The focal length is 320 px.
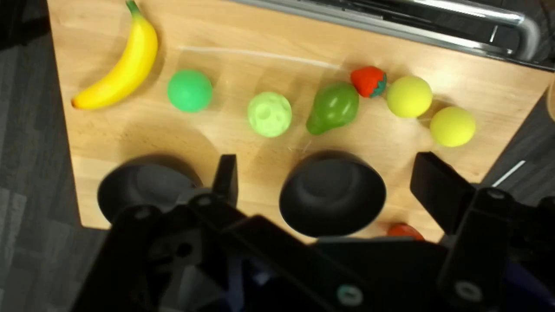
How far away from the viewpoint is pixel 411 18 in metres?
0.46

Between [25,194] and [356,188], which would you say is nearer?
[356,188]

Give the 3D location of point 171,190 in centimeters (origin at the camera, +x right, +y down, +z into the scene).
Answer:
(-18.4, 5.7, 55.1)

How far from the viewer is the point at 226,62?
445mm

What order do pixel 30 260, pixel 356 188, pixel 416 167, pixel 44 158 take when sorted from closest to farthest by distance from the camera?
pixel 416 167 < pixel 356 188 < pixel 44 158 < pixel 30 260

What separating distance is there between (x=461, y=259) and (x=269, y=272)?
47 mm

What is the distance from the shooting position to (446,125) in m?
0.46

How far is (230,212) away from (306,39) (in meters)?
0.37

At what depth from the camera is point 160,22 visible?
1.393ft

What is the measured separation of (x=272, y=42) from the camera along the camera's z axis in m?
0.43

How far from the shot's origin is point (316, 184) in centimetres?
53.5

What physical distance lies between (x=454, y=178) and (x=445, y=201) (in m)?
0.01

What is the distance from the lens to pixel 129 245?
88 millimetres

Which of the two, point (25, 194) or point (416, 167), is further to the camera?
point (25, 194)

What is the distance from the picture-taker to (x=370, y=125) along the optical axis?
19.08 inches

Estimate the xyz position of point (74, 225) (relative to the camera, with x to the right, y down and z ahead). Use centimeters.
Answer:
(-106.0, 35.8, 166.9)

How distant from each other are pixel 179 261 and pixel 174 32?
393 millimetres

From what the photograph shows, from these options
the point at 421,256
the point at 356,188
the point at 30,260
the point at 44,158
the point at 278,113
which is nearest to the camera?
the point at 421,256

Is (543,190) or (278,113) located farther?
(543,190)

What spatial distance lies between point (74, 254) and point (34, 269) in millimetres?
303

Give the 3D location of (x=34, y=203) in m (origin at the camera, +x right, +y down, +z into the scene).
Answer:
(-1.229, 0.234, 1.614)

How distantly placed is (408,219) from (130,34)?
20.91 inches

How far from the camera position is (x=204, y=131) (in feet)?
1.63
